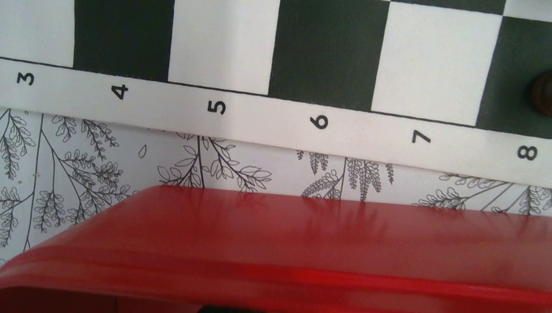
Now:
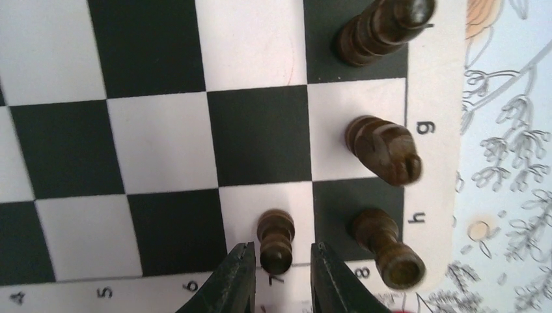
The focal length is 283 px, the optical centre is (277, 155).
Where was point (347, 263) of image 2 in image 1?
[512, 136]
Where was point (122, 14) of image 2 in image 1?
out of view
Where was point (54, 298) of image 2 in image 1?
[156, 103]
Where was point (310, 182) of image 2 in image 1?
[499, 17]
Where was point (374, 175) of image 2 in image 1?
out of view
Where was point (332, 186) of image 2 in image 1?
[525, 28]
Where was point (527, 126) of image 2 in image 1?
out of view
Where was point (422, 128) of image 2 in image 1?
out of view
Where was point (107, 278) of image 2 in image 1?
[224, 90]
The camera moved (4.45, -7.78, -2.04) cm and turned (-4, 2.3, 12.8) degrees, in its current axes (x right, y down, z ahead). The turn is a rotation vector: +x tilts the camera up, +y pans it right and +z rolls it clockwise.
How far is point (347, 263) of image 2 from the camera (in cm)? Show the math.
In image 1: (512, 136)
Lens distortion: small
Without the rotation = (512, 136) rotated by (4, -2.3, -12.8) degrees = (485, 67)
Disparity in y = 67 - 263 = -196 px
Pixels from centre = 67 - 155 = -88 px
Depth = (focal length * move down - pixels from centre * move ahead) / disparity = (283 * (-7.78) - (-88) * (-2.04)) / (-196) = (-2201.74 - 179.52) / (-196) = -2381.26 / (-196) = 12.1 cm
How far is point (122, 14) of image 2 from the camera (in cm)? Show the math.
In image 1: out of view, so can't triangulate
Estimated depth ≈ 9.7 cm
